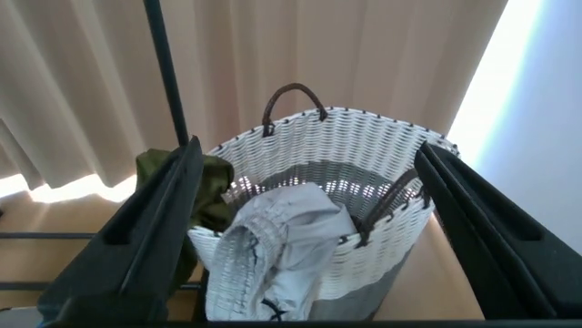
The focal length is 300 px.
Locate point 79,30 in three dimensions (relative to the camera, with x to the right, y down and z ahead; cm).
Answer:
(-50.0, -31.8, 69.6)

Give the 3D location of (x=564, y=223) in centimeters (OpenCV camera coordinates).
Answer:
(54.0, 11.6, 58.2)

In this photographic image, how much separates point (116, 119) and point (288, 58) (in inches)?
20.73

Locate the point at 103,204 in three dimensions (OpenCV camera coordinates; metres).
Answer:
(-0.584, 0.124, 0.919)

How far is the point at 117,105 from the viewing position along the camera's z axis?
0.829 meters

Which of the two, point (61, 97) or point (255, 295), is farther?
point (61, 97)

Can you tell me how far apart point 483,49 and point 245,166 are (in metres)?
0.620

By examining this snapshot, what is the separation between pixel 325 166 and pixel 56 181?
87.5 centimetres

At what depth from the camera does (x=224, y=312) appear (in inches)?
12.06

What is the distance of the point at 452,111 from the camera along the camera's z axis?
0.796m

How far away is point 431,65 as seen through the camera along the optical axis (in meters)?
0.747

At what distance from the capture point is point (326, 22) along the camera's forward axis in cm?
75.4

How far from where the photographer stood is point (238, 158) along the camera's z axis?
0.529 metres

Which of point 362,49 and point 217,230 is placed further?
point 362,49

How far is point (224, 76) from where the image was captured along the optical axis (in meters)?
0.807

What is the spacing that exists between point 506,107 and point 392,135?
12.62 inches

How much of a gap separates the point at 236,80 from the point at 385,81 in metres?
0.401

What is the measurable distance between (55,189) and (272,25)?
0.853 metres

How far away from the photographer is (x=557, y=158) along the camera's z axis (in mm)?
588

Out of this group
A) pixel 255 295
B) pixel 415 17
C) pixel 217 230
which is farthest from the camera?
pixel 415 17

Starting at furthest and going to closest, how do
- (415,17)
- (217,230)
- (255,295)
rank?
(415,17) → (217,230) → (255,295)

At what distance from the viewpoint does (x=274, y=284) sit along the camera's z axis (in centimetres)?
31.3
